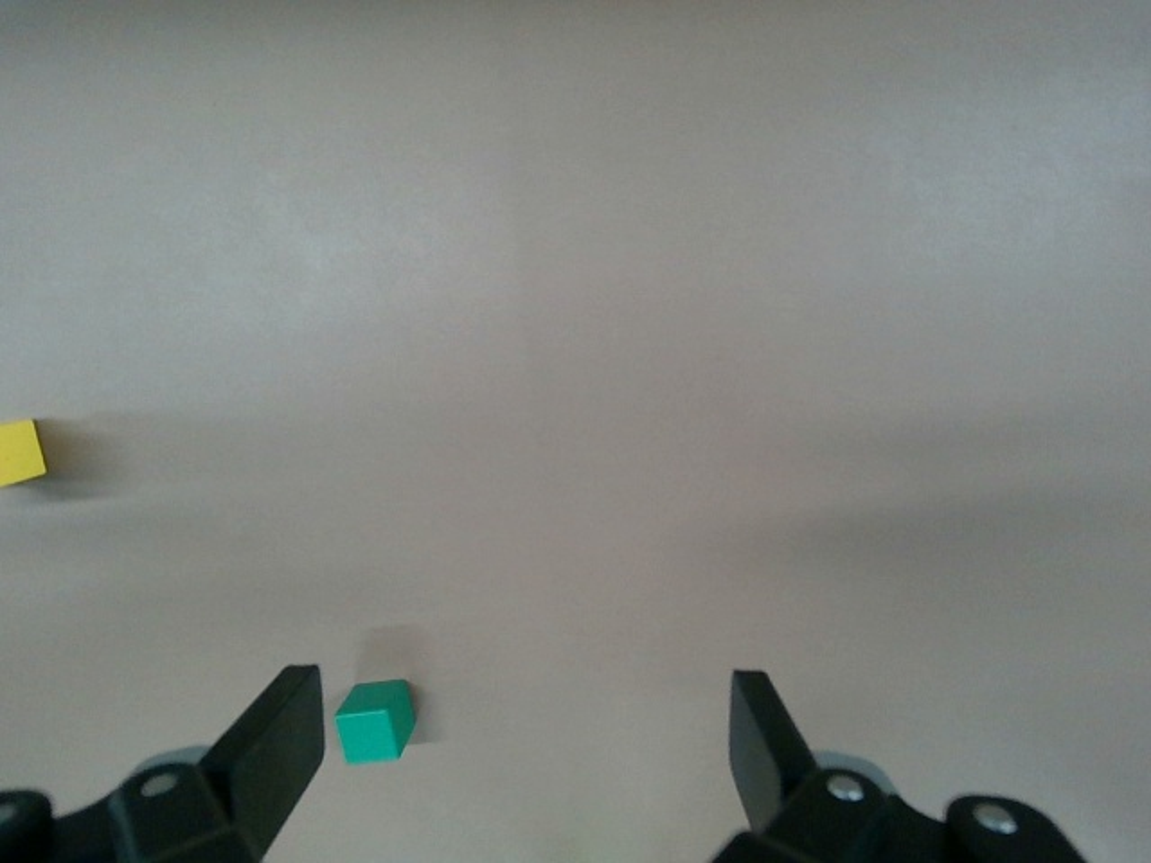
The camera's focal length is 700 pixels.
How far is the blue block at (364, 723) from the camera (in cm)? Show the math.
Actual size ≈ 6.6 cm
Opposite edges: (336, 726), (413, 718)
Apparent size = sqrt((413 - 336)^2 + (726 - 718)^2) = 77 px
Distance = focal length * actual size / apparent size = 700 * 6.6 / 77 = 60.0 cm
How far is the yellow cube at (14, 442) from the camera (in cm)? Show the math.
Actual size ≈ 4.9 cm
Opposite edges: (9, 422), (23, 478)
Apparent size = sqrt((23 - 9)^2 + (478 - 422)^2) = 58 px
Distance = focal length * actual size / apparent size = 700 * 4.9 / 58 = 59.1 cm
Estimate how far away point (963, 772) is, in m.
0.619
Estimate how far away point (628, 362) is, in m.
0.566
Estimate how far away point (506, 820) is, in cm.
65.2
